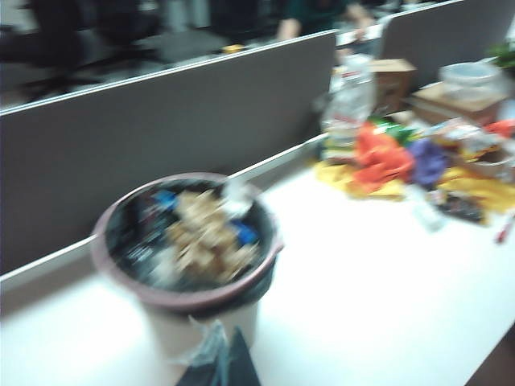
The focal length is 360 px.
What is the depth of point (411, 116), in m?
1.125
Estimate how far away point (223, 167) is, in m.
0.971
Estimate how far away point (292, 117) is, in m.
1.047
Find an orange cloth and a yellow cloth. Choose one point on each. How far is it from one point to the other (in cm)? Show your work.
Orange cloth: pixel (385, 161), depth ≈ 99.5 cm
Yellow cloth: pixel (494, 195), depth ≈ 96.0 cm
Offset across the image ≈ 28.8 cm
Depth offset = 99.5 - 96.0 = 3.5 cm
Total distance = sqrt(offset across the image^2 + depth offset^2) = sqrt(28.8^2 + 3.5^2) = 29.0 cm
